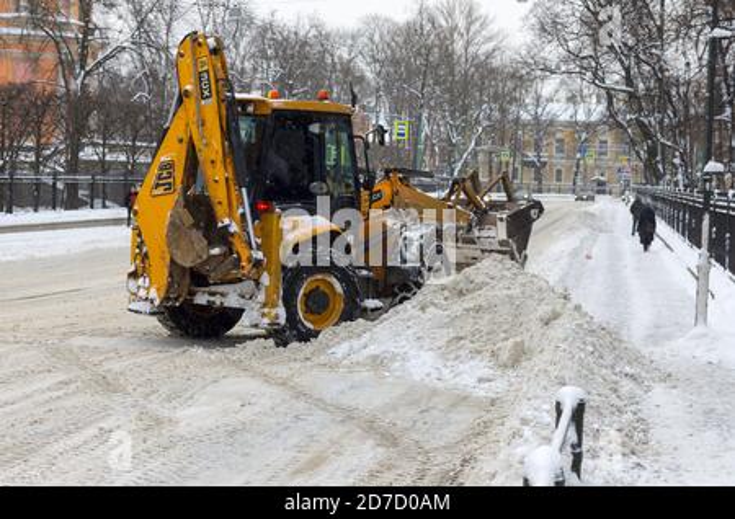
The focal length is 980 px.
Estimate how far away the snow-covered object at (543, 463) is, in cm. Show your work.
Opposite edges: (523, 468), (563, 468)
True span: about 18.7 cm
Span in pixels = 563 - 523 = 40 px
Depth = focal length * true span / span in pixels = 980 * 18.7 / 40 = 458.1 cm
